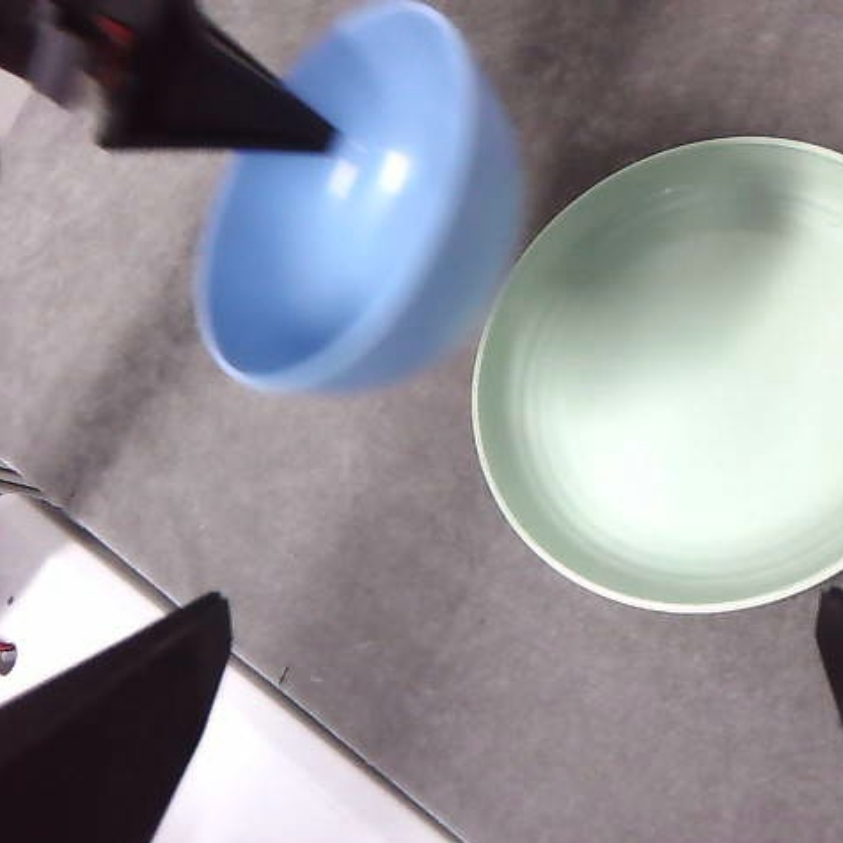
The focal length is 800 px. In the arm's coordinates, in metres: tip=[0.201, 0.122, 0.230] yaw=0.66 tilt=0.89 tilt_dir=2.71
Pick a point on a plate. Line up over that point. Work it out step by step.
Plate: at (723, 373)
Where the gripper would land: (806, 700)
Offset right in the image ≈ -0.015 m
Offset up in the image ≈ 0.129 m
Image right, in the arm's axes = (cos(yaw), sin(yaw)) = (cos(0.66), sin(0.66)) = (0.790, 0.613)
Image up, in the arm's axes = (-sin(yaw), cos(yaw)) = (-0.613, 0.790)
Move = offset right × image right + offset up × image up = -0.015 × (0.790, 0.613) + 0.129 × (-0.613, 0.790) = (-0.091, 0.093) m
Target = tip + move = (0.201, 0.122) + (-0.091, 0.093) = (0.110, 0.215) m
Distance to move = √((-0.091)² + 0.093²) = 0.130 m
Lined up before moving (within 0.02 m)? 0.130 ≥ 0.02, so no
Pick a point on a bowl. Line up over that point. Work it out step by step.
Bowl: at (359, 233)
Where the gripper would land: (806, 700)
Offset right in the image ≈ -0.156 m
Offset up in the image ≈ 0.199 m
Image right, in the arm's axes = (cos(yaw), sin(yaw)) = (cos(0.66), sin(0.66)) = (0.790, 0.613)
Image up, in the arm's axes = (-sin(yaw), cos(yaw)) = (-0.613, 0.790)
Move = offset right × image right + offset up × image up = -0.156 × (0.790, 0.613) + 0.199 × (-0.613, 0.790) = (-0.245, 0.062) m
Target = tip + move = (0.201, 0.122) + (-0.245, 0.062) = (-0.044, 0.184) m
Distance to move = √((-0.245)² + 0.062²) = 0.253 m
Lined up before moving (within 0.02 m)? 0.253 ≥ 0.02, so no
